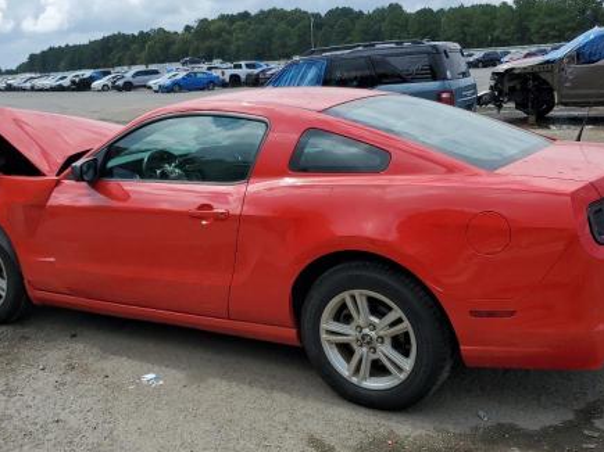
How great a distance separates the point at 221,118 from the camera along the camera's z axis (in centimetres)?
423

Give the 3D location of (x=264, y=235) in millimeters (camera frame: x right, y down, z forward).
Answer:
(-192, 46, 3863)

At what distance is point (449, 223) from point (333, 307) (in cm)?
75

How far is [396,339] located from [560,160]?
121 cm

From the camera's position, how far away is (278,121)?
4012mm

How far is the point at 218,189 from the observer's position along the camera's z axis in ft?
13.4

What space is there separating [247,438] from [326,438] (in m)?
0.38

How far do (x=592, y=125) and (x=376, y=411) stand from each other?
1289 cm

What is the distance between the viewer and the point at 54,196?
473cm

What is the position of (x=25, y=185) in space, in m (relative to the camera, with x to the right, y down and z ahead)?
(-1.78, -0.26, 4.86)

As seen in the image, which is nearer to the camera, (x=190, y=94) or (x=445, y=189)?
(x=445, y=189)

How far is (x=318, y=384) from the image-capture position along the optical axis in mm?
4109

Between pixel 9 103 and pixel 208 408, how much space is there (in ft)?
143

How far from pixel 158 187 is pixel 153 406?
1225 mm

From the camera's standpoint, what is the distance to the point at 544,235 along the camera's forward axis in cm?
316

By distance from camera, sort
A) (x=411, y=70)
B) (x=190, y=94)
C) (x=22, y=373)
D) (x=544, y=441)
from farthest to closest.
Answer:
(x=190, y=94) > (x=411, y=70) > (x=22, y=373) > (x=544, y=441)

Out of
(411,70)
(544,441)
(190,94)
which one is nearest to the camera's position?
(544,441)

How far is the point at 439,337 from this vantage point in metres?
3.46

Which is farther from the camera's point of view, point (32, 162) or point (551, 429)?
point (32, 162)

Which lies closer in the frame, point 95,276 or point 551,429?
point 551,429

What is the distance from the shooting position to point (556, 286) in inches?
125

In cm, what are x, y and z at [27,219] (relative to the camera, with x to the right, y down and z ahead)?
(-177, -4, 486)

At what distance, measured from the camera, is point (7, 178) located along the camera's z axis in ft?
16.4
